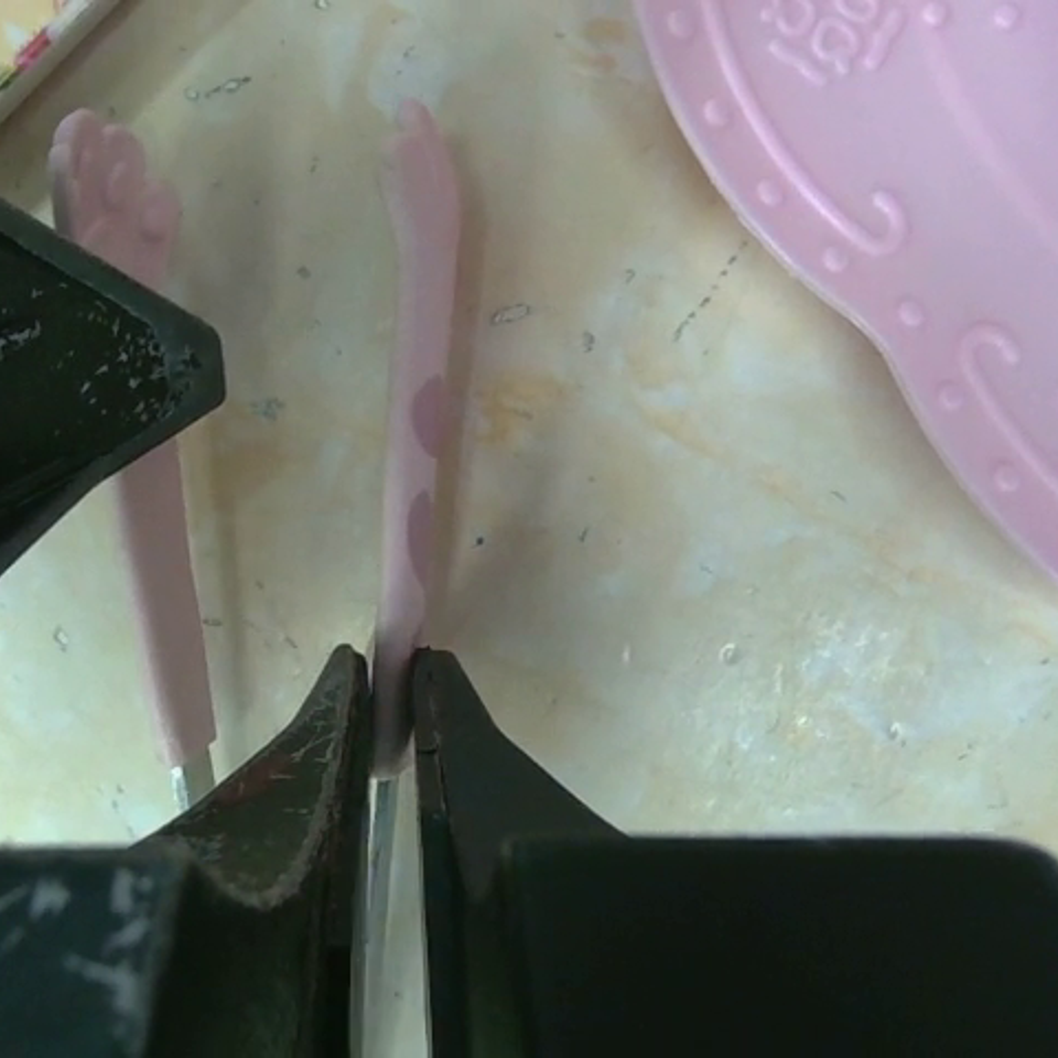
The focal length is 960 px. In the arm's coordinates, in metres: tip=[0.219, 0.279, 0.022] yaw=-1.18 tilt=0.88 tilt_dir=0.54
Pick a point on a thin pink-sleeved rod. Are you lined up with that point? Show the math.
Thin pink-sleeved rod: at (419, 170)
Where the gripper would land if lowered straight down: (414, 659)
Offset right in the image ≈ 0.002 m
Offset up in the image ≈ 0.078 m
Image right, in the arm's axes = (cos(yaw), sin(yaw)) = (cos(-1.18), sin(-1.18)) = (0.381, -0.925)
Image up, in the arm's axes = (-sin(yaw), cos(yaw)) = (0.925, 0.381)
Move = offset right × image right + offset up × image up = 0.002 × (0.381, -0.925) + 0.078 × (0.925, 0.381) = (0.073, 0.028) m
Goal = tip + move = (0.219, 0.279) + (0.073, 0.028) = (0.292, 0.307) m
Length of the move = √(0.073² + 0.028²) = 0.078 m
Lined up (within 0.02 m)? 0.078 ≥ 0.02, so no
